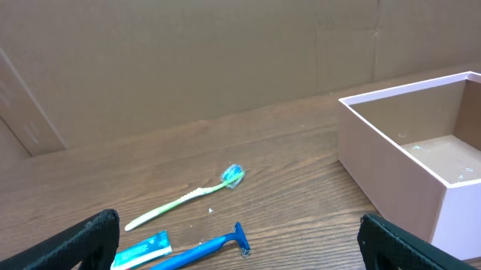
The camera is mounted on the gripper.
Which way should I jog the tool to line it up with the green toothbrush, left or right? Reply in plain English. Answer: The answer is left.
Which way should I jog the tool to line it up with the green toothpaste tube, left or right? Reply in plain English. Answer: The answer is left.
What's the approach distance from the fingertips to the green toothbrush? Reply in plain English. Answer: About 249 millimeters, forward only.
